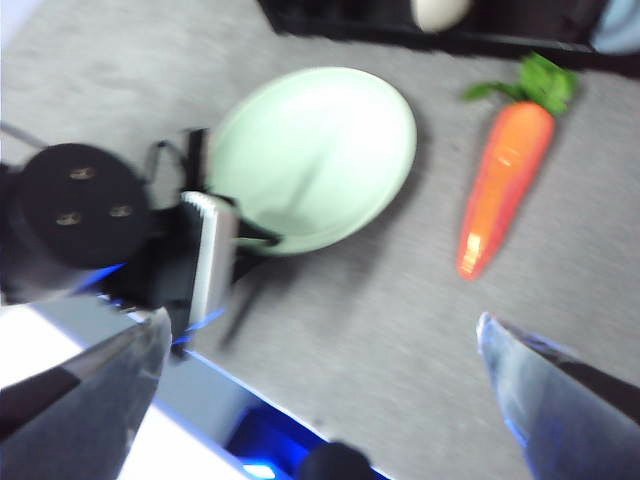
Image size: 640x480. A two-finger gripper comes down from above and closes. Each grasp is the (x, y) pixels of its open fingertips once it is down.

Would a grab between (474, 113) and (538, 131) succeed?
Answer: No

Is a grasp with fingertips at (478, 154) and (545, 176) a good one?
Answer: Yes

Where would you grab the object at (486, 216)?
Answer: [[463, 187], [534, 207]]

